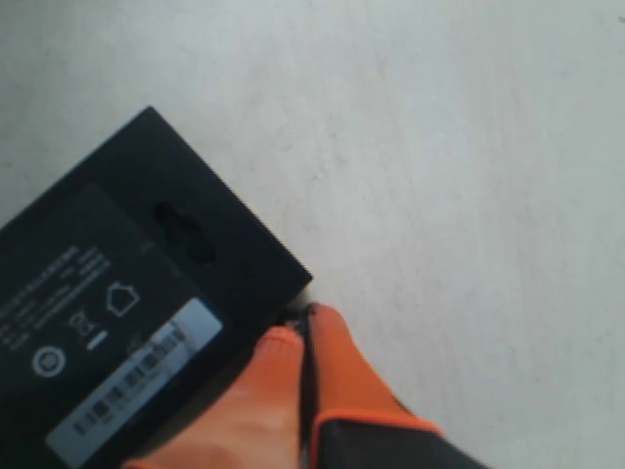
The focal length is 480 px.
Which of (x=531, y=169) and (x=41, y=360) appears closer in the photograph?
(x=41, y=360)

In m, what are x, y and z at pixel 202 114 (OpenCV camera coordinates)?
(-0.028, -0.031, 0.124)

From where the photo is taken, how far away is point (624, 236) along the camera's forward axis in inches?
5.47

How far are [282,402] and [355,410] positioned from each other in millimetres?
11

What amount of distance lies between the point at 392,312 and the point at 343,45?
0.073 m

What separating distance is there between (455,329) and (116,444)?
0.278ft

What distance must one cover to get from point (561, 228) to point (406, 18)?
72 millimetres

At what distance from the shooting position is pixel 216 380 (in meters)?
0.121

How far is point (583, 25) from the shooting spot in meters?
0.140

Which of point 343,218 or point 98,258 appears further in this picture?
point 343,218

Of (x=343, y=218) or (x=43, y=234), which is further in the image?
(x=343, y=218)

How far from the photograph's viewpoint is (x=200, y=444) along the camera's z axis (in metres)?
0.064

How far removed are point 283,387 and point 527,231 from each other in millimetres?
88

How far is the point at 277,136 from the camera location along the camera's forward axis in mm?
126

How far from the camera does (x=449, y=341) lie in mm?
130

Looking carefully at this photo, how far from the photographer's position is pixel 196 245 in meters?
0.100

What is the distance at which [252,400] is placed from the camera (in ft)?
0.252

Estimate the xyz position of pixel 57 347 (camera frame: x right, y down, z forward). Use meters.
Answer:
(-0.049, 0.022, 0.095)

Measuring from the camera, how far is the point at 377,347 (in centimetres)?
12.8

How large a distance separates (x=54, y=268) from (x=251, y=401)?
49mm

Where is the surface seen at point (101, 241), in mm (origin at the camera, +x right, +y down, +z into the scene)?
(-42, 1, 97)
